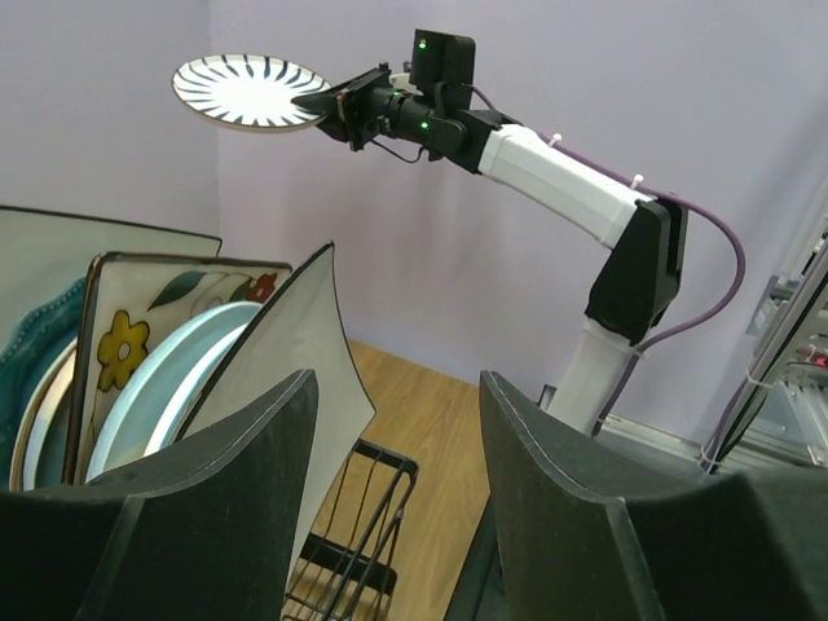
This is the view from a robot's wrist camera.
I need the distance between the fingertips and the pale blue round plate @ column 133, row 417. Approximately 198 mm
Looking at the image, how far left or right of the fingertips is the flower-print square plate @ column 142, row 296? Left by 157 mm
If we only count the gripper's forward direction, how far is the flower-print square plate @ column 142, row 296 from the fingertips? Approximately 120 mm
